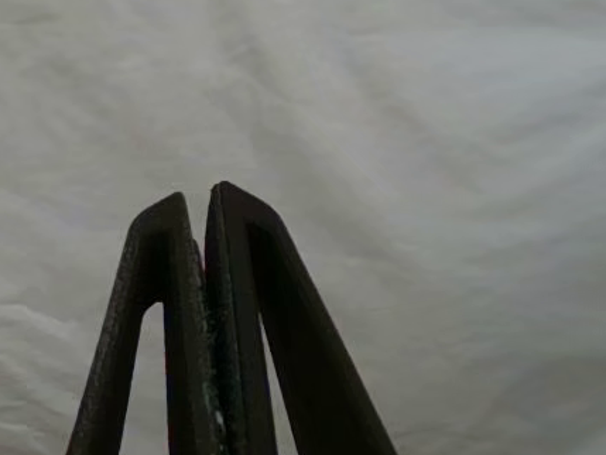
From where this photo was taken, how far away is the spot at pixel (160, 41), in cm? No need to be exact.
48
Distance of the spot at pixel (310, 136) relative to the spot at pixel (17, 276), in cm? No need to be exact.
18
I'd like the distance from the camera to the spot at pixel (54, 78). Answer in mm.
483
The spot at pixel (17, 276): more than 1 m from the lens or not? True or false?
False
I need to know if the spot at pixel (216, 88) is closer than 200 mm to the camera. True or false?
False
